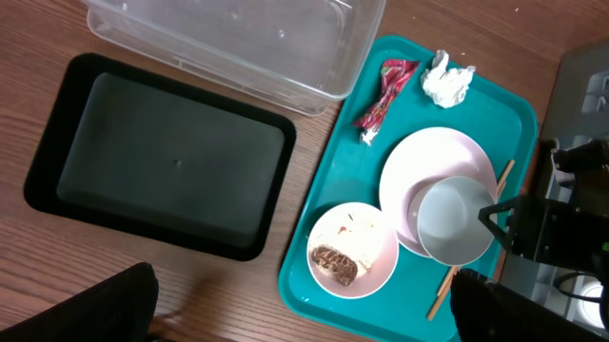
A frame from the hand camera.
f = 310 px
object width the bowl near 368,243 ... 117 mm.
